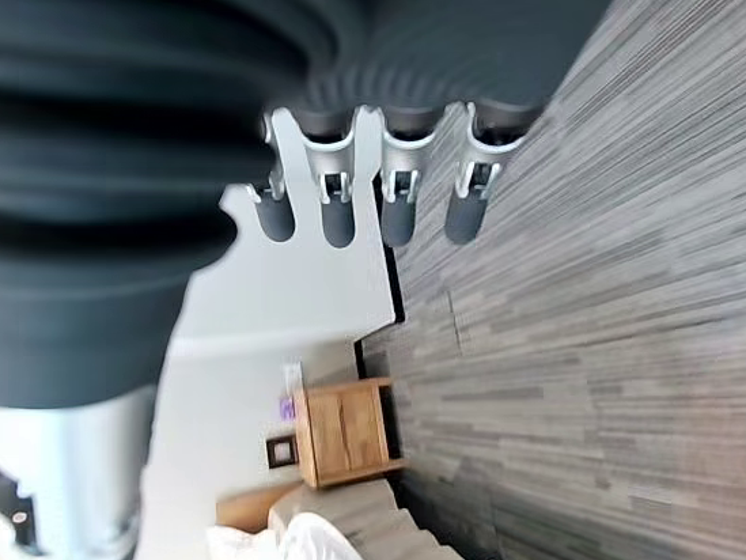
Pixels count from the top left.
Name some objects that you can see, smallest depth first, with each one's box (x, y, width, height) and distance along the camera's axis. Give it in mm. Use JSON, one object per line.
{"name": "wooden nightstand", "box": [294, 378, 111, 110], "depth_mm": 1729}
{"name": "dark picture frame", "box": [265, 434, 34, 35], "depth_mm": 1919}
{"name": "purple object", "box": [279, 396, 16, 25], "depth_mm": 1965}

